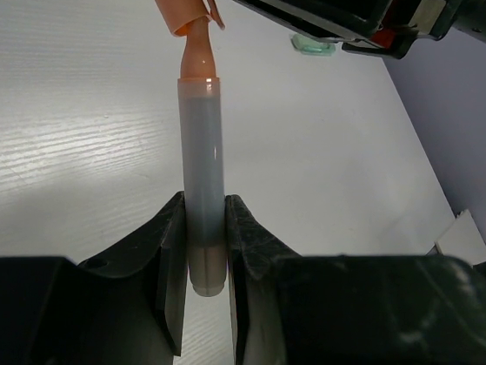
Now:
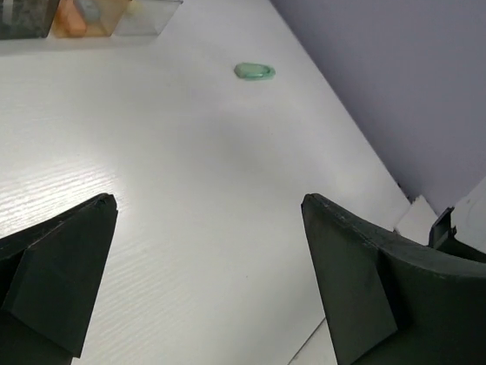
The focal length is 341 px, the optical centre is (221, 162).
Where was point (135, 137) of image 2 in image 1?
[173, 104]
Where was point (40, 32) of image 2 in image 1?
out of view
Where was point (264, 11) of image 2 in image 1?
out of view
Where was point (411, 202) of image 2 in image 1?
[456, 216]
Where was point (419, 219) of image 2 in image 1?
[462, 235]
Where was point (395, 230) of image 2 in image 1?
[435, 246]
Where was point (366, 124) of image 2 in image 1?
[421, 122]
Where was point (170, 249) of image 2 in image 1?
hidden
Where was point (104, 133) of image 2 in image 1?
[140, 95]
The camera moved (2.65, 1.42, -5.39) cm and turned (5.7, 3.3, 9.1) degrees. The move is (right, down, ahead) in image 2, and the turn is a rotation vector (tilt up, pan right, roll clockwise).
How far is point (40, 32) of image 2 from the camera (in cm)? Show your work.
Match in image 1: out of view, so can't triangulate
Depth by eye: about 35.6 cm
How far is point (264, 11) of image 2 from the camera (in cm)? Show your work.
Match in image 1: out of view, so can't triangulate
Depth by eye: about 74.6 cm
